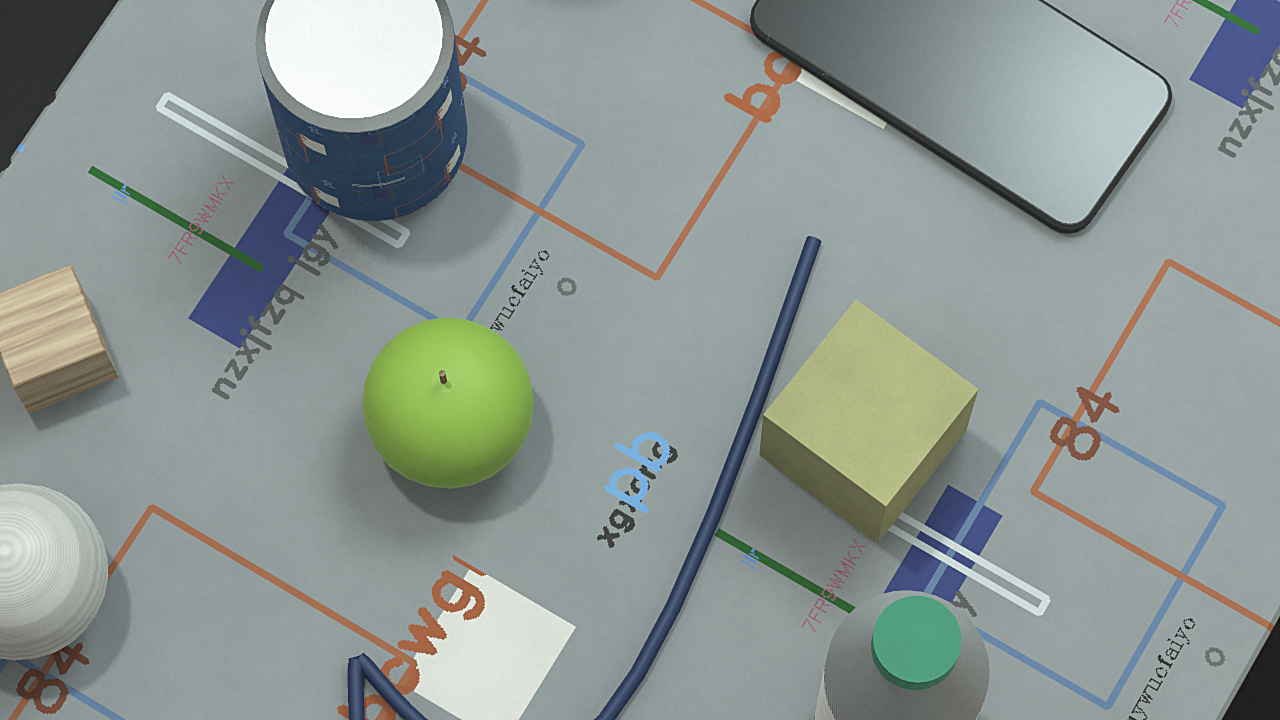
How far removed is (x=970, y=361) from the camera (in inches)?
57.67

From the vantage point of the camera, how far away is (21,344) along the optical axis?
4.690 feet

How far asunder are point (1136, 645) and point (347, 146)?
0.36 metres

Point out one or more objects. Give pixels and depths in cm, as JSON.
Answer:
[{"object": "bottle", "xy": [904, 662], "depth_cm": 126.1}]

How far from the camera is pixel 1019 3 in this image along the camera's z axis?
4.919ft

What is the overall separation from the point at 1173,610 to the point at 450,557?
279mm

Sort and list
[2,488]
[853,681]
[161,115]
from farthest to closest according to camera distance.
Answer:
[161,115]
[2,488]
[853,681]

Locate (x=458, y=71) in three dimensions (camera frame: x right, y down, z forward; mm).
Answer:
(-69, -110, 1422)

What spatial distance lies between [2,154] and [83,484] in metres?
1.07

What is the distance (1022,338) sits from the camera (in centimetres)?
146.7

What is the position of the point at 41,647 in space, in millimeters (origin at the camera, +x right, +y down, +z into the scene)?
(-223, 107, 1393)

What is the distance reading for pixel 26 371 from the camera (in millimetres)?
1426

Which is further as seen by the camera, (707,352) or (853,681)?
(707,352)

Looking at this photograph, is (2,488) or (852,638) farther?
(2,488)

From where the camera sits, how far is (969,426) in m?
1.46

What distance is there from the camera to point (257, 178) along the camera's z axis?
1488 millimetres

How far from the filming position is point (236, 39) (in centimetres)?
150.5

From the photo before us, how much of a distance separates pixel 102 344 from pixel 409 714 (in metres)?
0.18
